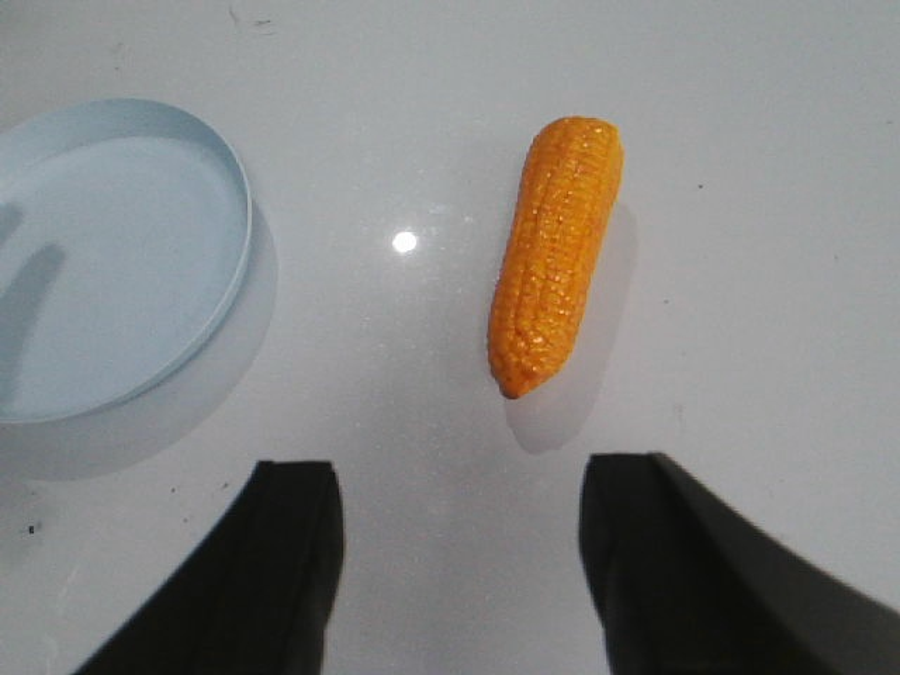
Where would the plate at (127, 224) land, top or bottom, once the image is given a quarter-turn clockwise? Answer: top
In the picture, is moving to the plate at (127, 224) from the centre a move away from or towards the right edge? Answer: away from
